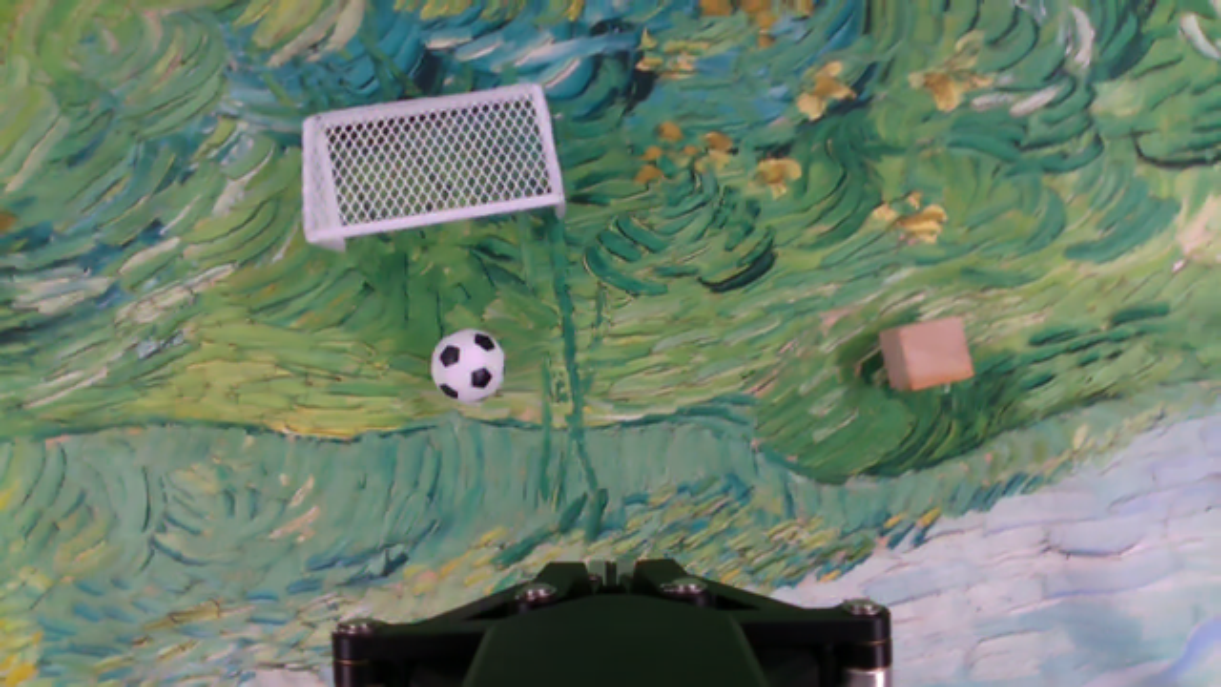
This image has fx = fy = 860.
If you tore the picture into two strips with a vertical tear separating the small block at column 926, row 353 from the toy soccer ball, which strip would the small block at column 926, row 353 be on, the left or right strip? Answer in JSON. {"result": "right"}
Suppose the small block at column 926, row 353 leans over sideways onto the toy soccer ball. Which side of the small block at column 926, row 353 should be propped, left or right, camera's view? Answer in JSON. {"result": "left"}
